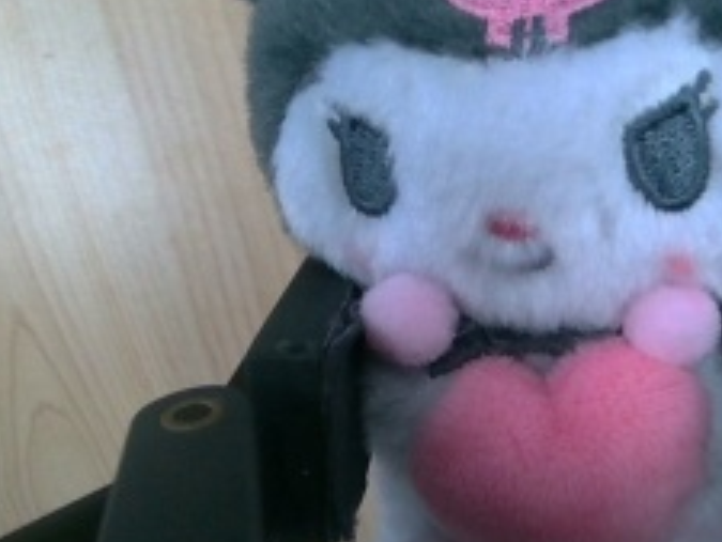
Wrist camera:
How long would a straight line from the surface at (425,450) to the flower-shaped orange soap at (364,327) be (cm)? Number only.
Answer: no flower-shaped orange soap visible
Depth to the surface at (370,389), please. (in cm) Number only.
Answer: 8.2
Point to a plush toy, then give the depth in cm.
Answer: (540,184), 6.7 cm
Can you measure the surface at (608,498) to the surface at (508,274) (cm)? Number only.
Answer: 2.4
